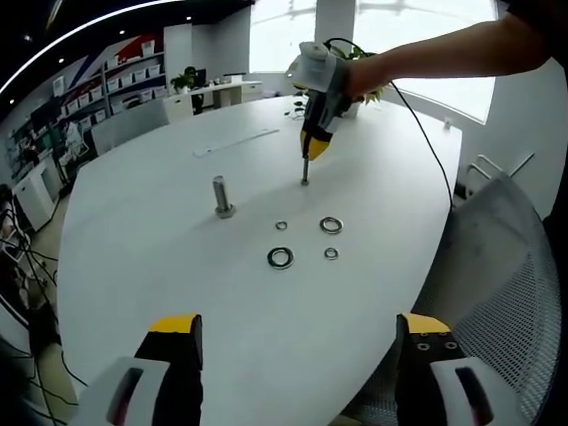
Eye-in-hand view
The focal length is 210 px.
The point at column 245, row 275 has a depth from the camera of 244mm.
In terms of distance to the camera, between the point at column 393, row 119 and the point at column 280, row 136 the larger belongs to the point at column 393, row 119.
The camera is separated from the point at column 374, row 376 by 146mm.
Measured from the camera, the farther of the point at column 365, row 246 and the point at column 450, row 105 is the point at column 450, row 105.
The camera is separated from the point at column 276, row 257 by 265mm.
